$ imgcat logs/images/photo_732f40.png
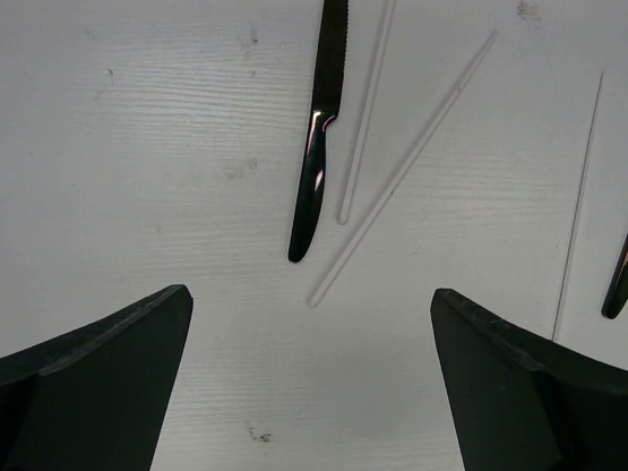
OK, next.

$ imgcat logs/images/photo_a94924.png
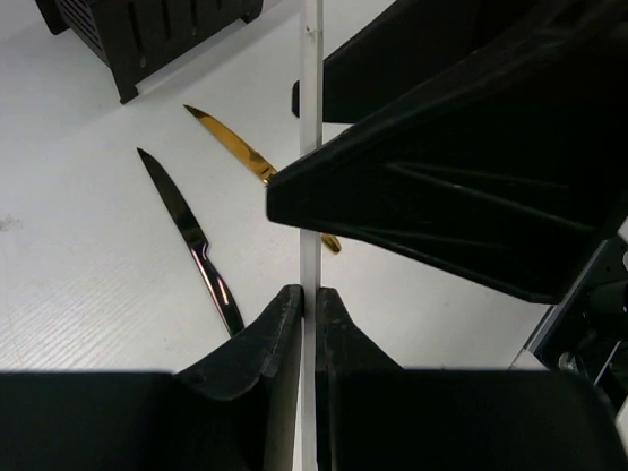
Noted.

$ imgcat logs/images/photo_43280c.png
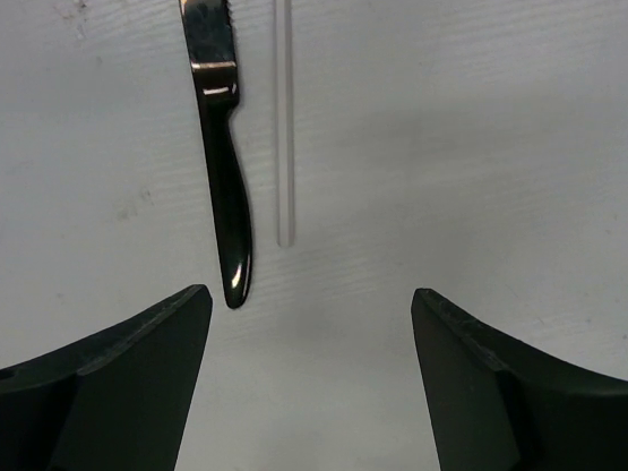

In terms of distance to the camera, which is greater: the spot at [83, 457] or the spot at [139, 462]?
The spot at [139, 462]
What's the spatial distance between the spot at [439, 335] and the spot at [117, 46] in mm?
About 174 mm
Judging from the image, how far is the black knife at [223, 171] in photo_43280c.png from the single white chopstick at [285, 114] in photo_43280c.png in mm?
About 38 mm
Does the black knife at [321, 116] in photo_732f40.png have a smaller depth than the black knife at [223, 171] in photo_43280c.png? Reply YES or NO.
NO
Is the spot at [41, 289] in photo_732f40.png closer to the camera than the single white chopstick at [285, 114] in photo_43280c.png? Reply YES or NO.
NO
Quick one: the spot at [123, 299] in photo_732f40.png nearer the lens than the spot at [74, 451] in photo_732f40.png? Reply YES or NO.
NO
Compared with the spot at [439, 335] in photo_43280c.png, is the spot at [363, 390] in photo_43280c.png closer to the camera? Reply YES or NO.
NO
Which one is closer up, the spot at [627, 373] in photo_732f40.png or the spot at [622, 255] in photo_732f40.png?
The spot at [627, 373] in photo_732f40.png
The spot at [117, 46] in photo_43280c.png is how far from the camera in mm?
About 189 mm
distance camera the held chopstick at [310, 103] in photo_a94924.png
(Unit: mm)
About 146 mm
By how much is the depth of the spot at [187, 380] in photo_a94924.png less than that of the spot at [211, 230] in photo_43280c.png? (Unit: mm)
145 mm
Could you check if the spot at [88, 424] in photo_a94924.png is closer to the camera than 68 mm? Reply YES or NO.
YES
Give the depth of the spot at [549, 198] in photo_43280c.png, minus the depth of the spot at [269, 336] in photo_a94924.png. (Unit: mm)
112 mm
